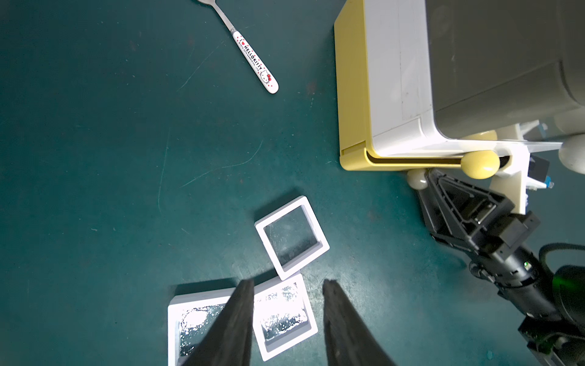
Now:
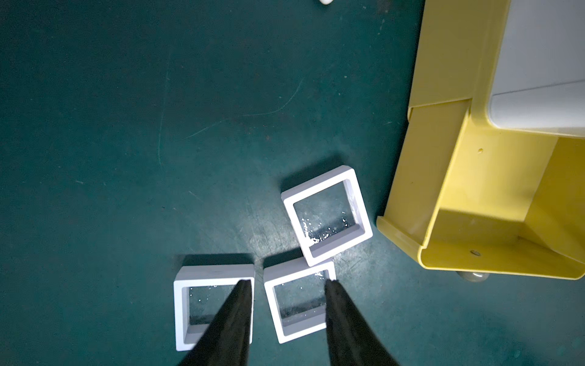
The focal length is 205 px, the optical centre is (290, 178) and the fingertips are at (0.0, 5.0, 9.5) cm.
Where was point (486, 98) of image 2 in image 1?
[371, 139]
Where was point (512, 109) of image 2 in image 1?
[382, 144]
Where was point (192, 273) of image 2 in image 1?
[184, 298]
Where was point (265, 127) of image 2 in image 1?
[239, 173]
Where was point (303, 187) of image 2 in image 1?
[271, 214]
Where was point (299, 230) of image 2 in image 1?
[271, 250]
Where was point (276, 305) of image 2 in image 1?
[260, 323]
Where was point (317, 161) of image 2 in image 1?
[280, 195]
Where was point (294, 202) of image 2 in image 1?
[264, 227]
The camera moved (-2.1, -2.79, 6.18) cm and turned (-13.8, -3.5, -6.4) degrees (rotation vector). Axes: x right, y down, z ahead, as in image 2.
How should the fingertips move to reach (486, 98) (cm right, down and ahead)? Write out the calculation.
Match in image 1: (371, 139)
Lens distortion: small
Corrected for the turn = (371, 139) rotated by (13.8, 3.5, 6.4) degrees = (400, 94)
Parallax in x = 400 − 486 = -86 px
Pixels from centre = 400 − 290 = 110 px
Depth = (focal length × move right − pixels from centre × move ahead) / parallax = (205 × (-2.1) − 110 × 6.18) / (-86) = (-430.5 − 679.8) / (-86) = -1110.3 / (-86) = 12.9 cm
Right of the camera ≈ 12.4 cm
Down from the camera ≈ -4.7 cm
Offset = (right, down, depth) − fingertips = (12.4, -4.7, 12.9) − (0.0, 5.0, 9.5) = (12.4, -9.7, 3.4) cm
Would the fingertips close on that exact spot? no
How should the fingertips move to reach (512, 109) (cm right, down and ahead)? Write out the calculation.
Match in image 1: (382, 144)
Lens distortion: small
Corrected for the turn = (382, 144) rotated by (13.8, 3.5, 6.4) degrees = (411, 101)
Parallax in x = 411 − 512 = -101 px
Pixels from centre = 411 − 290 = 121 px
Depth = (focal length × move right − pixels from centre × move ahead) / parallax = (205 × (-2.1) − 121 × 6.18) / (-101) = (-430.5 − 747.78) / (-101) = -1178.28 / (-101) = 11.7 cm
Right of the camera ≈ 12.8 cm
Down from the camera ≈ -3.7 cm
Offset = (right, down, depth) − fingertips = (12.8, -3.7, 11.7) − (0.0, 5.0, 9.5) = (12.8, -8.7, 2.2) cm
Would the fingertips close on that exact spot? no
